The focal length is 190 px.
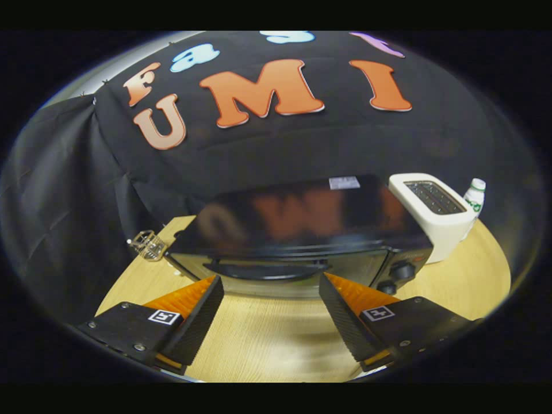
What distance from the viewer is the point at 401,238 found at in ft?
0.58

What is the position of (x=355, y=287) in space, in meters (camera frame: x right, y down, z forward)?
(0.056, 0.063, 0.111)

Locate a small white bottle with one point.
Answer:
(474, 197)

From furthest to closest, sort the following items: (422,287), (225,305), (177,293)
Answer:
(225,305) → (422,287) → (177,293)

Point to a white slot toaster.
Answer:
(434, 213)

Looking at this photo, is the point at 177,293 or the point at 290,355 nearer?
the point at 177,293

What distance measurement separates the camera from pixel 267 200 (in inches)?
13.35

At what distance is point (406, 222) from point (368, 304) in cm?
16.4

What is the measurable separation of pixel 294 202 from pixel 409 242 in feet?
0.64

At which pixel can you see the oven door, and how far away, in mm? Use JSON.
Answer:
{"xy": [271, 273], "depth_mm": 205}

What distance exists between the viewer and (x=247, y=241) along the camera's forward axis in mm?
242

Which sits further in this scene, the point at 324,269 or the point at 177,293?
the point at 324,269

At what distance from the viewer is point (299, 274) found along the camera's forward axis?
19.4 cm

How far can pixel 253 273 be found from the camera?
0.686 feet

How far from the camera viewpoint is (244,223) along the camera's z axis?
0.936 ft

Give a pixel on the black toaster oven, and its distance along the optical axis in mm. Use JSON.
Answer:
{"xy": [299, 230], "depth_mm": 240}

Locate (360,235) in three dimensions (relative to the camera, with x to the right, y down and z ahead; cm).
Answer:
(9.9, 3.7, 20.3)

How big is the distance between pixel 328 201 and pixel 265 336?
307 mm

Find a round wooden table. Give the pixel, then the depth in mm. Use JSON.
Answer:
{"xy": [265, 339], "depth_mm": 270}

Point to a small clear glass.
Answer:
(148, 244)

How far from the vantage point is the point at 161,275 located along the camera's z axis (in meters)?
0.51

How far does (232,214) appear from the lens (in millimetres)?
322

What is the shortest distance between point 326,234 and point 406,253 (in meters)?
0.10
